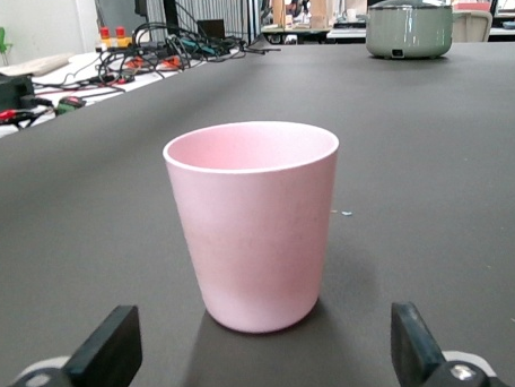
### The pink cup — how long is it?
10cm

### Would the pink cup make it through a 10cm-wide passage? Yes or no?
yes

### Which of the pink cup and the pot is at the greater distance from the camera?
the pot

